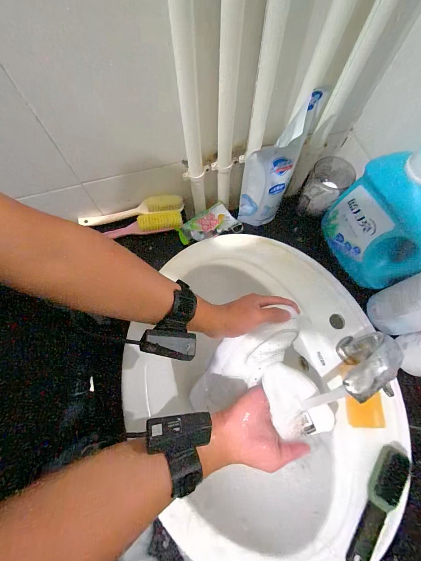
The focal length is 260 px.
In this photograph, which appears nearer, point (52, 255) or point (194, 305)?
point (52, 255)

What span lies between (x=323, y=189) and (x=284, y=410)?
0.39 m

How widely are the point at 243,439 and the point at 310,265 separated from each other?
1.032ft

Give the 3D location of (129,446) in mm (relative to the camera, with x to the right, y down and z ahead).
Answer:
(-91, 184, 298)

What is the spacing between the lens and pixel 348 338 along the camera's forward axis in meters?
0.46

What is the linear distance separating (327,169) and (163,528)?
2.206 ft

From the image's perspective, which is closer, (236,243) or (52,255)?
(52,255)

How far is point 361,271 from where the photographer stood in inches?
18.89

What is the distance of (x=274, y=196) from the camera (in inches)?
18.50

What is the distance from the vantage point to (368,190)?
394 mm

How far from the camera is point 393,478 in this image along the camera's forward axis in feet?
1.29

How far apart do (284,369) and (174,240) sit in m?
0.32

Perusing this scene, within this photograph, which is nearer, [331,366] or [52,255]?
[52,255]

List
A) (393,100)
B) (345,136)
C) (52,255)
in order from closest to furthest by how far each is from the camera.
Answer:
1. (52,255)
2. (393,100)
3. (345,136)

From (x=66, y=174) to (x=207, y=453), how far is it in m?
0.47

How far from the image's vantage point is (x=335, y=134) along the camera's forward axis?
0.49 metres

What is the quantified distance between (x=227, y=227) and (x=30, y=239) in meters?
0.36

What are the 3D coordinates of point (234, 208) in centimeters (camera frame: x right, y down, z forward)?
(5.3, -15.8, 56.2)

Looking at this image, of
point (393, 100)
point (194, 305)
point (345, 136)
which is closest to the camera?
point (194, 305)

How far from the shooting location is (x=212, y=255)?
0.52m

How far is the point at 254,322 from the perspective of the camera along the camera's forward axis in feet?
1.27

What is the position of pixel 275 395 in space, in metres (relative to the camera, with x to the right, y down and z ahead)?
(0.096, 0.168, 0.393)

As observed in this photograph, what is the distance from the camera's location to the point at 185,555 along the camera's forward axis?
0.39 metres
